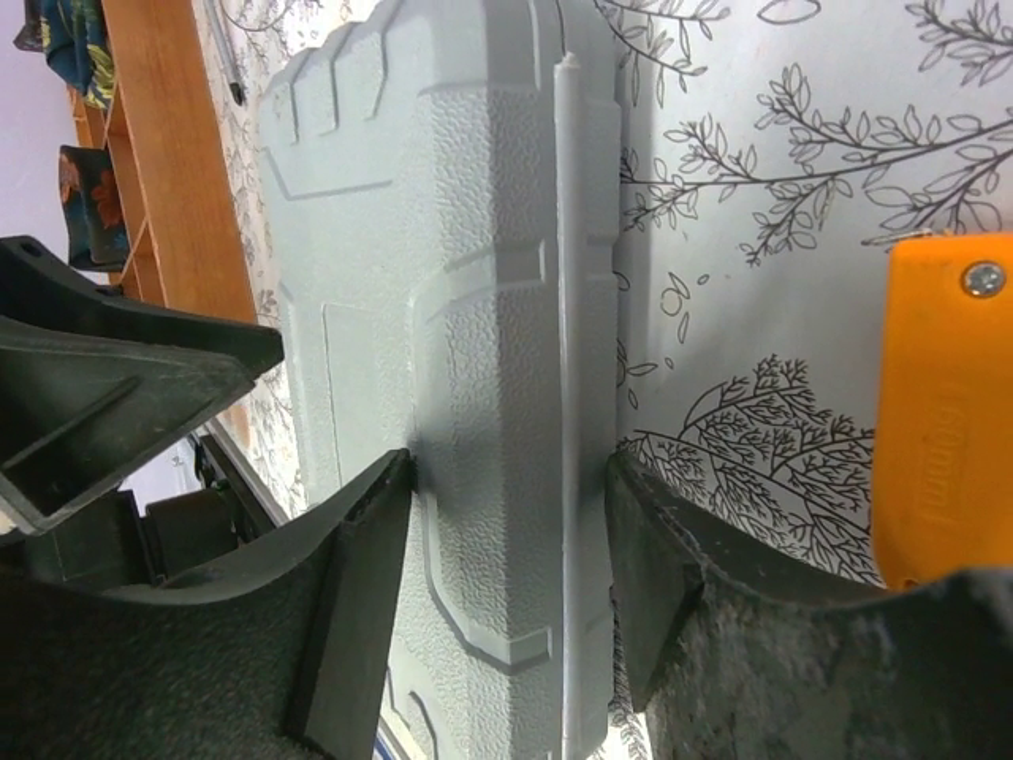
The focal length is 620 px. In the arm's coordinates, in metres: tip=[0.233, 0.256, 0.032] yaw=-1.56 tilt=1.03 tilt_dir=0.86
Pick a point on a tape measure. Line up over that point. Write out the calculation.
Tape measure: pixel (944, 428)
Spot straight below the gripper: (509, 464)
Error right in the image ~ 0.084 m
Error up in the image ~ 0.030 m
Image right, in the arm's axes = (cos(yaw), sin(yaw)) = (cos(-1.56), sin(-1.56)) = (0.011, -1.000)
Image up, in the arm's axes = (-sin(yaw), cos(yaw)) = (1.000, 0.011)
Move = error right * image right + error up * image up = 0.084 * (0.011, -1.000) + 0.030 * (1.000, 0.011) = (0.031, -0.084) m
New position = tip + move = (0.233, 0.256) + (0.031, -0.084) = (0.264, 0.172) m
Distance to move = sqrt(0.031**2 + (-0.084)**2) = 0.090 m
Already lined up (within 0.02 m)? 0.090 >= 0.02, so no
